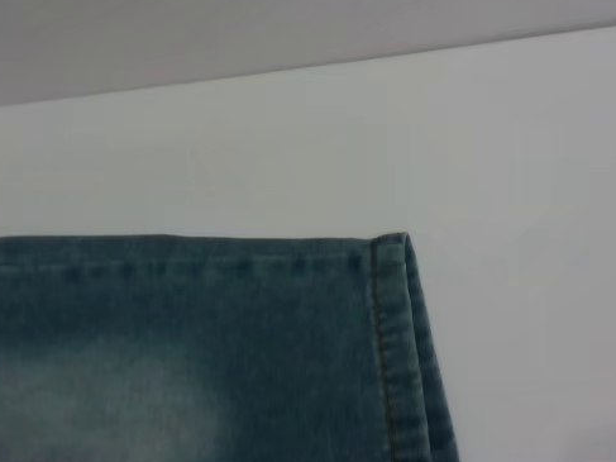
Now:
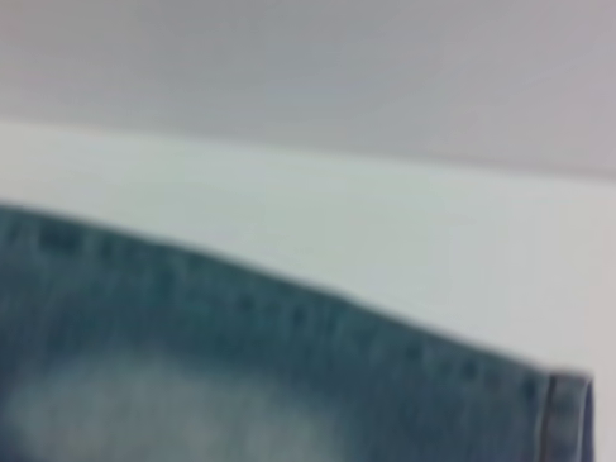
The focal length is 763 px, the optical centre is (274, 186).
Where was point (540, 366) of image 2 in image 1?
[362, 239]
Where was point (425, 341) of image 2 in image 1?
[255, 251]
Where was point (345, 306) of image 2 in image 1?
[175, 242]
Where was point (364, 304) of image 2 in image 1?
[194, 234]
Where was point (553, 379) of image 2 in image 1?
[373, 246]
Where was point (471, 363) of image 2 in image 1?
[299, 260]
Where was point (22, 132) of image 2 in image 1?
out of view
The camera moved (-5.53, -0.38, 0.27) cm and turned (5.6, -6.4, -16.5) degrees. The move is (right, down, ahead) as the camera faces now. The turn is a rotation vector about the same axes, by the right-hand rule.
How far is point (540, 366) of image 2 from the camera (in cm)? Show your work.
Match in image 1: (362, 239)
Lens distortion: small
Without the rotation = (362, 239) rotated by (-5.6, 6.4, 16.5) degrees = (420, 352)
Parallax in x = 420 - 540 = -120 px
Pixels from centre = 420 - 274 = 146 px
Depth = (focal length * move right - pixels from centre * move ahead) / parallax = (763 * (-5.53) - 146 * 0.27) / (-120) = (-4219.39 - 39.42) / (-120) = -4258.81 / (-120) = 35.5 cm
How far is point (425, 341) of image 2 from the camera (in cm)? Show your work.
Match in image 1: (255, 251)
Lens distortion: small
Without the rotation = (255, 251) rotated by (-5.6, 6.4, 16.5) degrees = (311, 330)
Parallax in x = 311 - 425 = -114 px
Pixels from centre = 311 - 274 = 37 px
Depth = (focal length * move right - pixels from centre * move ahead) / parallax = (763 * (-5.53) - 37 * 0.27) / (-114) = (-4219.39 - 9.99) / (-114) = -4229.38 / (-114) = 37.1 cm
